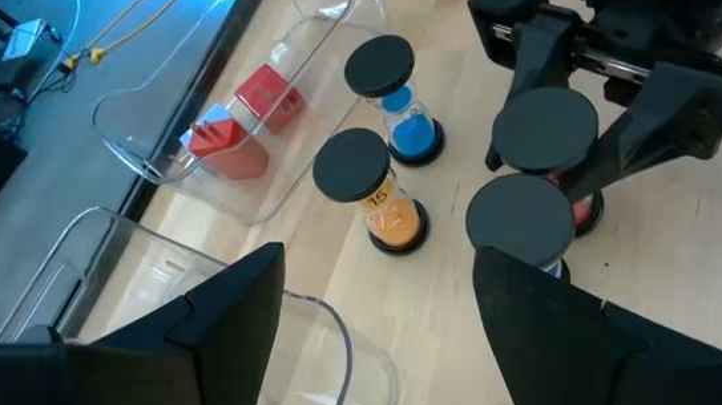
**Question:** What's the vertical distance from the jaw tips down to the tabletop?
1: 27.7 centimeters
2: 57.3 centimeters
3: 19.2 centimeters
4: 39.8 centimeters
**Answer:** 3

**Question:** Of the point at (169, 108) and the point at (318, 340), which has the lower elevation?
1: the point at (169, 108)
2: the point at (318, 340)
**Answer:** 2

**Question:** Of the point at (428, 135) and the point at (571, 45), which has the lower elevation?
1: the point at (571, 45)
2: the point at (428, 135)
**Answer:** 2

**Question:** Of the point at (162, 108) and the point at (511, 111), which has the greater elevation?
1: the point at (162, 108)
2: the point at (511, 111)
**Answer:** 2

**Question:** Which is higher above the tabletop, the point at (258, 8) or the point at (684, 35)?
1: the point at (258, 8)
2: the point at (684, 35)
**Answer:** 2

